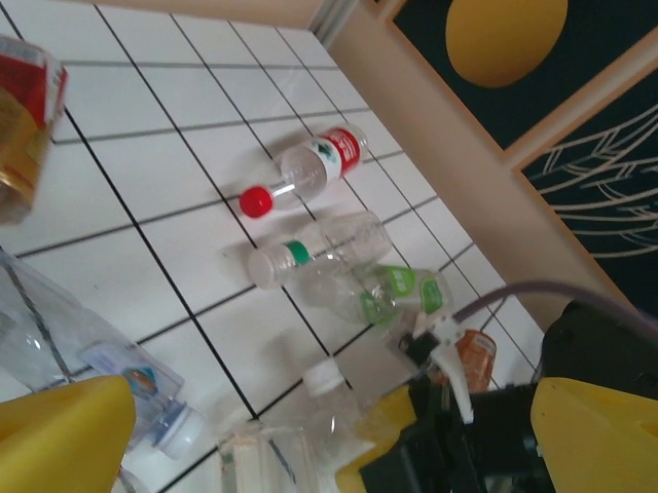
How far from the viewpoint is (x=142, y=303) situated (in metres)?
0.333

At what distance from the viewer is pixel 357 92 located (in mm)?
741

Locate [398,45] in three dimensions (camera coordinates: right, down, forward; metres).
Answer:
(0.129, -0.367, 0.730)

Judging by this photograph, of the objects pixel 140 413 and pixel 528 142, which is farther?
pixel 528 142

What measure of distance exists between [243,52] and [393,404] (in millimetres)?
532

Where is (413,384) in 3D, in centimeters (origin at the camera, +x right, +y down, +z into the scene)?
(7.1, 11.2, 33.4)

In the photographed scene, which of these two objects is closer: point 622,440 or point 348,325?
point 622,440

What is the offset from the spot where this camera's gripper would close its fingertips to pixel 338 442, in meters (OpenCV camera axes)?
(0.008, 0.124, 0.236)

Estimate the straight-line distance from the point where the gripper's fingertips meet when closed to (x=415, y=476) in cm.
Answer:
19.9

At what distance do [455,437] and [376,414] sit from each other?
0.310 feet

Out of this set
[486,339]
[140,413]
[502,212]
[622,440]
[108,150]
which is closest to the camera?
[622,440]

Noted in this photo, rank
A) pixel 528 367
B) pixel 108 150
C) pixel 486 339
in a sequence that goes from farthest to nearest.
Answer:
pixel 528 367 → pixel 486 339 → pixel 108 150

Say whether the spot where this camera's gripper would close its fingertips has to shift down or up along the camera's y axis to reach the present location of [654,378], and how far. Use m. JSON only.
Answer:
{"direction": "down", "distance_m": 0.027}

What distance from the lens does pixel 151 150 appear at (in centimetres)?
41.9

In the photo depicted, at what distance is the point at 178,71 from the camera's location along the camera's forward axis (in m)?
0.504

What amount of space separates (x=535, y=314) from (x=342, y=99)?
20.19 inches

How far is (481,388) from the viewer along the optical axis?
1.372ft

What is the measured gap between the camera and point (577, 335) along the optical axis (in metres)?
0.214

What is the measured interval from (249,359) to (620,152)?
0.592 meters

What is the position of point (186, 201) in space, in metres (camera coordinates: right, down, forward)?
(-0.142, -0.048, 0.410)

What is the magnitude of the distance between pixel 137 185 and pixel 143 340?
0.155 meters

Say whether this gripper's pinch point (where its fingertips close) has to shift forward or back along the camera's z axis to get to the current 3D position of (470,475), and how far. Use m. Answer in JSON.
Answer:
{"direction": "forward", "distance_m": 0.150}

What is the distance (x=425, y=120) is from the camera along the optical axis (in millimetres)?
741

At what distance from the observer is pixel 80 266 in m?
0.321

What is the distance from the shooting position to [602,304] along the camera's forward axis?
21.8cm

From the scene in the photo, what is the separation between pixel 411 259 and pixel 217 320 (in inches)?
11.86

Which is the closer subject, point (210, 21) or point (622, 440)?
point (622, 440)
